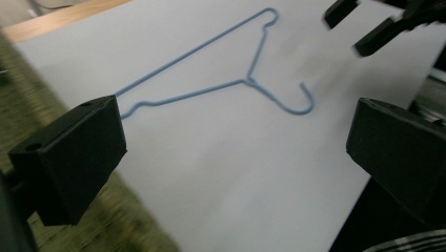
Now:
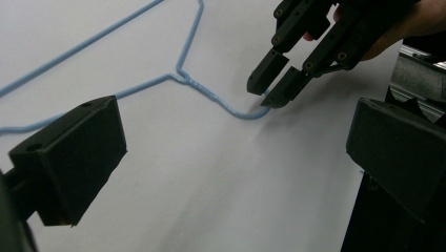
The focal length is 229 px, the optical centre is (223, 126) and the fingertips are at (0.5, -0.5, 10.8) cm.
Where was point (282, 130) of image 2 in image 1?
[321, 125]
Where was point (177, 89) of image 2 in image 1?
[246, 90]
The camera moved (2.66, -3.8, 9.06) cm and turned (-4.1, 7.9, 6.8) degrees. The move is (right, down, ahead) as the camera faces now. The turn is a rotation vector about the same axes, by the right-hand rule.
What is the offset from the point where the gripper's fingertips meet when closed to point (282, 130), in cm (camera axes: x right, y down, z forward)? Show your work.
In image 1: (321, 125)
Lens distortion: small
With the camera's turn undone = (321, 125) rotated by (4.1, -7.9, -6.8) degrees = (284, 100)
Parallax in y = 100 - 130 = -30 px
Pixels from centre = 100 - 126 = -26 px
Depth = (focal length * move down - pixels from centre * move ahead) / parallax = (229 * (-3.8) - (-26) * 9.06) / (-30) = (-870.2 - (-235.56)) / (-30) = -634.64 / (-30) = 21.2 cm
Right of the camera = (x - centre x) * depth / focal length = (282 - 223) * 21.2 / 229 = 5.5 cm
Down from the camera = (y - centre y) * depth / focal length = (130 - 126) * 21.2 / 229 = 0.4 cm
Offset = (right, down, depth) - fingertips = (5.5, 0.4, 21.2) - (0.5, -0.5, 10.8) = (5.0, 0.9, 10.4) cm
Would closing now pinch that exact spot? no
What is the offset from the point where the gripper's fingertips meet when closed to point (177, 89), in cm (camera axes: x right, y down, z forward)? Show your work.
In image 1: (246, 90)
Lens distortion: small
With the camera's turn undone = (246, 90) rotated by (4.1, -7.9, -6.8) degrees = (209, 73)
Parallax in x = 209 - 177 = 32 px
Pixels from centre = 209 - 223 = -14 px
Depth = (focal length * move right - pixels from centre * move ahead) / parallax = (229 * 2.66 - (-14) * 9.06) / 32 = (609.14 - (-126.84)) / 32 = 735.98 / 32 = 23.0 cm
Right of the camera = (x - centre x) * depth / focal length = (177 - 223) * 23.0 / 229 = -4.6 cm
Down from the camera = (y - centre y) * depth / focal length = (89 - 126) * 23.0 / 229 = -3.7 cm
Offset = (right, down, depth) - fingertips = (-4.6, -3.7, 23.0) - (0.5, -0.5, 10.8) = (-5.1, -3.2, 12.2) cm
Would closing now pinch that exact spot? no
